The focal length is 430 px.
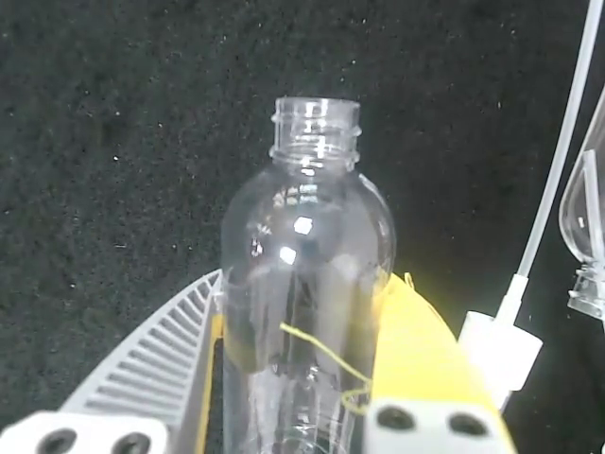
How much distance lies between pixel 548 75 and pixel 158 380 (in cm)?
15.3

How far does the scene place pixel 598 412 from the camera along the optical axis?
0.15m

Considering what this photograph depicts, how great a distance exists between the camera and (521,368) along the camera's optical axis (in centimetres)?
13.5

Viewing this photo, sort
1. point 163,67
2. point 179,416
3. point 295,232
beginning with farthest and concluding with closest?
1. point 163,67
2. point 295,232
3. point 179,416

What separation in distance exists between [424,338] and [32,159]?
13.7cm

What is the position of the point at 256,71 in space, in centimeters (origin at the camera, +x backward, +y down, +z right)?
(-14.6, -5.1, -1.2)

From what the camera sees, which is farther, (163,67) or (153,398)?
(163,67)

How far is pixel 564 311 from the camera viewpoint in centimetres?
15.0

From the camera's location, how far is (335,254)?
104mm

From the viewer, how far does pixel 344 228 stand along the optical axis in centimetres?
10.6

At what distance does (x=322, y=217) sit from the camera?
0.347 ft

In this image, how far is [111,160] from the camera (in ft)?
0.48

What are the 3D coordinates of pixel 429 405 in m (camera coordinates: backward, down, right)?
(-0.082, 0.035, 0.026)

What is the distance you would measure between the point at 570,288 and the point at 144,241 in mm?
148

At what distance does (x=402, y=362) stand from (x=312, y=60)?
0.333 ft

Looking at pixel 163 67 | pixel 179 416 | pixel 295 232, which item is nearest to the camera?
pixel 179 416

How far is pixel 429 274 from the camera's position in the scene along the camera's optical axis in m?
0.15

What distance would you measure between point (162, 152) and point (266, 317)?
0.07 meters

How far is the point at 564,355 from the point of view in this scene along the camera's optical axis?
15.1 centimetres

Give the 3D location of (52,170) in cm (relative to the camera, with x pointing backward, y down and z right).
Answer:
(-14.6, -1.7, -8.1)

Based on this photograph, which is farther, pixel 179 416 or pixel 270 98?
pixel 270 98

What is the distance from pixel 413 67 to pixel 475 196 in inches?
1.93
